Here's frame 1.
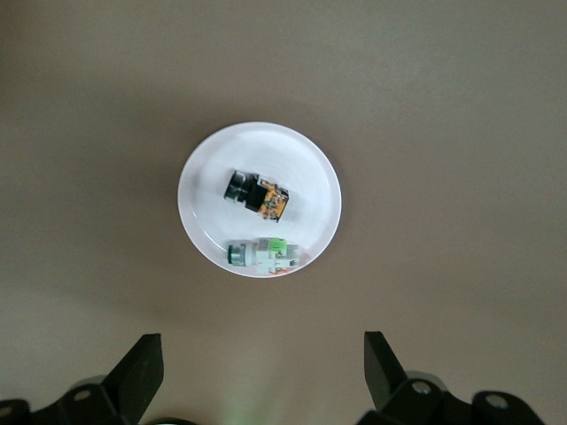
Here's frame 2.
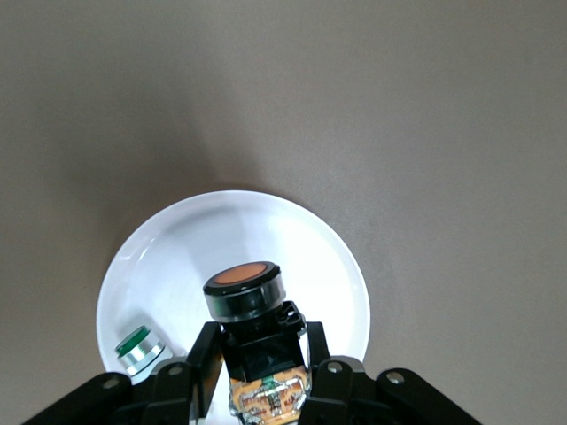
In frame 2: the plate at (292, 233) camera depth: 23.7 cm
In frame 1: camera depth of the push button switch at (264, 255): 39.3 cm
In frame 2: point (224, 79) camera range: 22.8 cm
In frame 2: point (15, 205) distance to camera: 22.7 cm
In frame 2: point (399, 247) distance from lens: 25.1 cm
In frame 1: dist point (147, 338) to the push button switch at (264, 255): 25.4 cm
